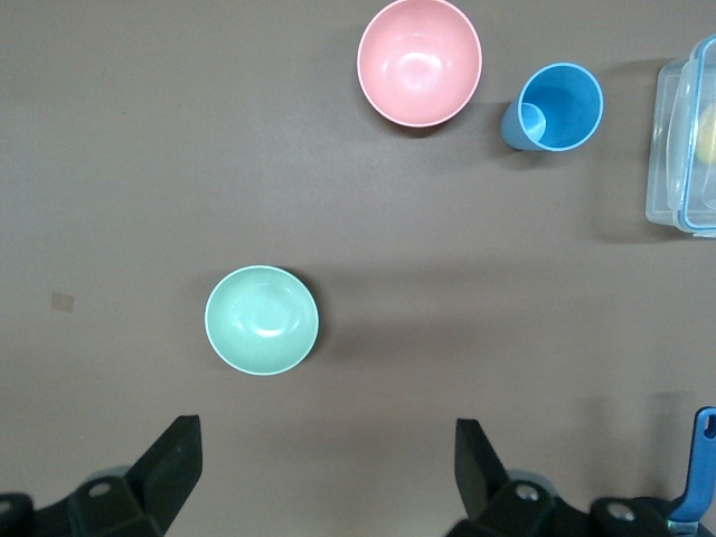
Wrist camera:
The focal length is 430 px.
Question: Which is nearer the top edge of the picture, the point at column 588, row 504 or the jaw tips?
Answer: The jaw tips are nearer the top of the picture than the point at column 588, row 504.

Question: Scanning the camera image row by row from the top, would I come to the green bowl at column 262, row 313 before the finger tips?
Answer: Yes.

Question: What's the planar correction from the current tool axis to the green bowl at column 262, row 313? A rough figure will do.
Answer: To center the green bowl at column 262, row 313 on the tool axis, the gripper moves 11 cm to the left and 4 cm down.

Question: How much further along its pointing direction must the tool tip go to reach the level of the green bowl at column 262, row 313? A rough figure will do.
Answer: Roughly 39 cm.

